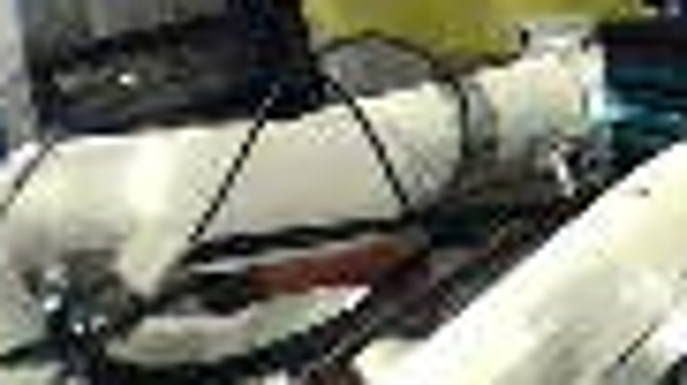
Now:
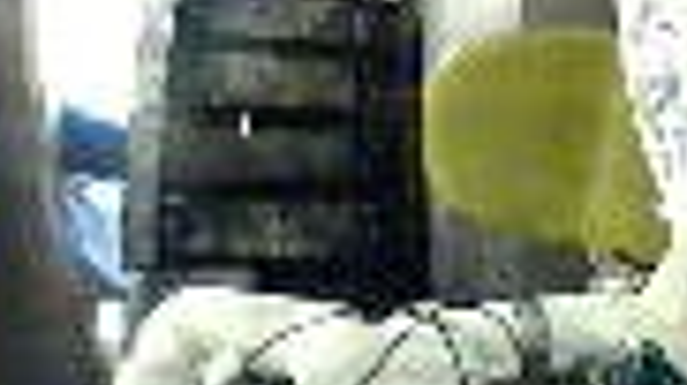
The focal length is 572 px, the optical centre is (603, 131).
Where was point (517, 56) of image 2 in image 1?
out of view
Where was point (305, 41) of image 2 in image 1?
out of view
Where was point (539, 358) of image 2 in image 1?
[485, 148]
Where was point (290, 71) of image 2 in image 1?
out of view
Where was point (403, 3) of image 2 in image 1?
out of view
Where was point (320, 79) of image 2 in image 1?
out of view
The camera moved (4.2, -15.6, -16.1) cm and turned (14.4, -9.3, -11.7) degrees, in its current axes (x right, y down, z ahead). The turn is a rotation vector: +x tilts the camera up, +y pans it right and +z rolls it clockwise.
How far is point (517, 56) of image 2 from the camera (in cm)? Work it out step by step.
Same point in image 1: out of view, so can't triangulate
Estimated depth ≈ 119.7 cm
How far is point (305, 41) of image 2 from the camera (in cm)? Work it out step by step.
Same point in image 1: out of view, so can't triangulate
Estimated depth ≈ 387.9 cm
